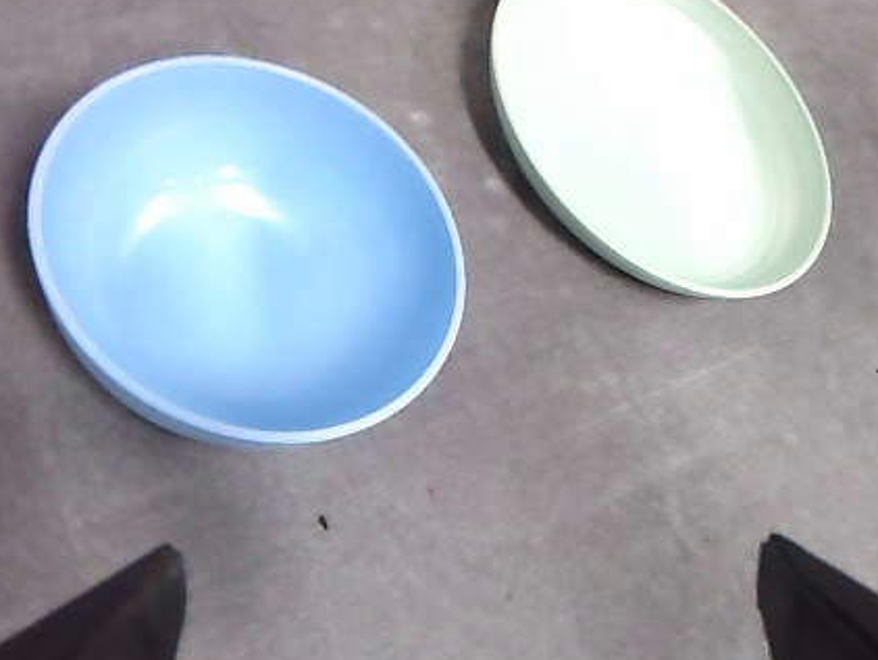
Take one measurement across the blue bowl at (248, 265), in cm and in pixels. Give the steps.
Actual span ≈ 13.9 cm
Edge pixels: (32, 249), (460, 249)
Apparent span = 460 − 32 = 428 px
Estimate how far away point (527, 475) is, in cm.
37.1
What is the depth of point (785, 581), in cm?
11.0
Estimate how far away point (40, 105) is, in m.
0.341
